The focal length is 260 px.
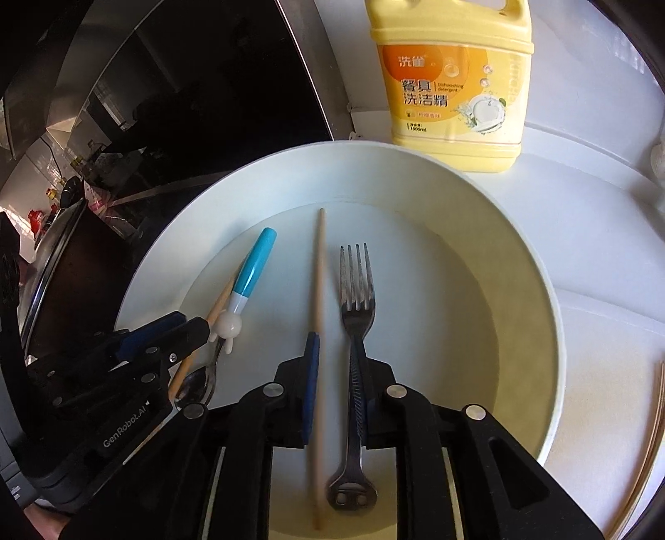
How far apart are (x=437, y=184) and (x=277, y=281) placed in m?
0.133

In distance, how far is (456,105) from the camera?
0.516 feet

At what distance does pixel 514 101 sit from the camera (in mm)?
133

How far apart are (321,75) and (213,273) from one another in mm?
228

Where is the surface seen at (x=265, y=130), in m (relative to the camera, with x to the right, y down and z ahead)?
(-0.080, -0.179, 0.253)

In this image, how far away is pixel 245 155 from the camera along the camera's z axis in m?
0.299

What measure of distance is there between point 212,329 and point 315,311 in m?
0.079

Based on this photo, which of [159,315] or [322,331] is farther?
[159,315]

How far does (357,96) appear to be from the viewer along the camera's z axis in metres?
0.259

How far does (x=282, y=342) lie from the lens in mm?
168

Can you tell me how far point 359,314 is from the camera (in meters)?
0.160

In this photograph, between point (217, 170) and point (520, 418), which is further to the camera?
point (217, 170)

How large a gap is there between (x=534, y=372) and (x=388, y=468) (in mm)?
94

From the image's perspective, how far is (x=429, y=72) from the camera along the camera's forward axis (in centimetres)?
13.9

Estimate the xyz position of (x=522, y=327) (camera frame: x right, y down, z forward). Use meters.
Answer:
(0.095, 0.023, 0.103)

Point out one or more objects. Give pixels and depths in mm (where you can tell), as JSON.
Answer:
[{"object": "pot", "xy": [46, 249]}, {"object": "metal fork", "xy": [356, 286], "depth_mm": 169}, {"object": "white cutting board", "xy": [602, 352]}, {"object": "yellow dish soap jug", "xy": [452, 75]}, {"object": "blue-handled spoon", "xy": [254, 265], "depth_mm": 180}, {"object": "white basin", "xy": [531, 265], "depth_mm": 93}]

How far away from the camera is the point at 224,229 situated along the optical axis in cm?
21.8

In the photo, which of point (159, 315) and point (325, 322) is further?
point (159, 315)
